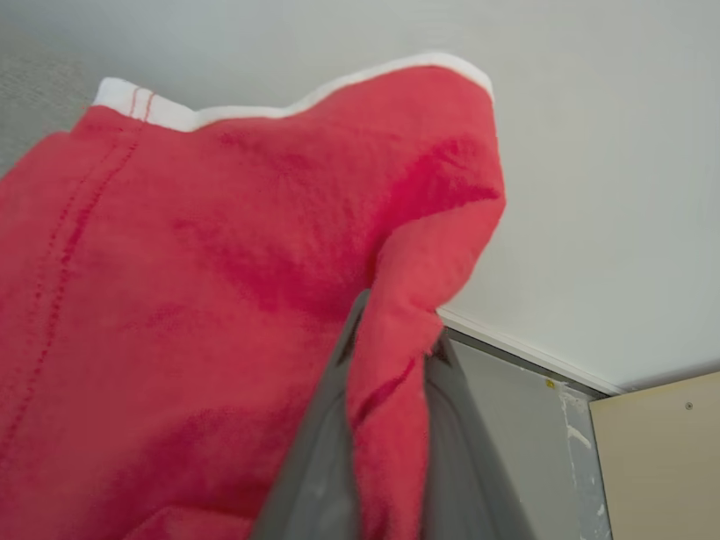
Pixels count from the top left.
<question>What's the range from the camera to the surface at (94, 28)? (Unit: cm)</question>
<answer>37.2 cm</answer>
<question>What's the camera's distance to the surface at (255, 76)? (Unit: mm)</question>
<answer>389 mm</answer>
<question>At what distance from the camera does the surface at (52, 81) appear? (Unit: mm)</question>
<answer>261 mm</answer>
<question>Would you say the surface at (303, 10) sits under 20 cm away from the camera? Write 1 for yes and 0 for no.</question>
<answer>0</answer>
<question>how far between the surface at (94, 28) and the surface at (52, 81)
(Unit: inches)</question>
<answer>5.8 in</answer>
